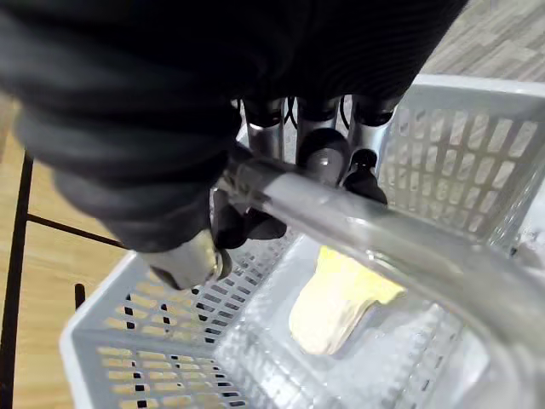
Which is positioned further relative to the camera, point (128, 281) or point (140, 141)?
point (128, 281)

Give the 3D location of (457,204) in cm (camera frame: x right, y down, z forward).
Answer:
(18.6, -0.9, 25.4)

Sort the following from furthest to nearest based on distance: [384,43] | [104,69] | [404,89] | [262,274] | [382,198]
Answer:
[262,274]
[382,198]
[404,89]
[384,43]
[104,69]

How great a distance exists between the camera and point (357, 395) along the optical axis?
25.6cm

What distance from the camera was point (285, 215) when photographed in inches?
3.01

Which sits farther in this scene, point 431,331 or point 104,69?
point 431,331

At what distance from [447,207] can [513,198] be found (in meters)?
0.064

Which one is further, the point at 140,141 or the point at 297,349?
the point at 297,349

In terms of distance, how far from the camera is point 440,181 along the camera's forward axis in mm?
252

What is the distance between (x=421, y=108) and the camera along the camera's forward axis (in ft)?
0.703

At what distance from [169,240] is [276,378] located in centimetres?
28.5

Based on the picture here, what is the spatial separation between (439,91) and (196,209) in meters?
0.215

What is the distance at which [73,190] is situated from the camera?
55mm

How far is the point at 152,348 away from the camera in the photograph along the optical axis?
24.1 cm

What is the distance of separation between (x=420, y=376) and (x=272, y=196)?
0.887ft

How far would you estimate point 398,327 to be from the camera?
0.263 meters

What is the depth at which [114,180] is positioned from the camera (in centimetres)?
5.3

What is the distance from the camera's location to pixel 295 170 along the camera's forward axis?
3.13 inches

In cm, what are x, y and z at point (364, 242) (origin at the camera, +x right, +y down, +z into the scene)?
(2.4, 0.7, 6.4)

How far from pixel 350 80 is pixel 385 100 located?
0.025 metres

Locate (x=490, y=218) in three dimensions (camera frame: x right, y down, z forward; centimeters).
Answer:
(20.2, 0.4, 23.4)

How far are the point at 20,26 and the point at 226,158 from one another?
0.139 ft

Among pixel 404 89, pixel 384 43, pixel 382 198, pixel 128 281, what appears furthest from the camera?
pixel 128 281
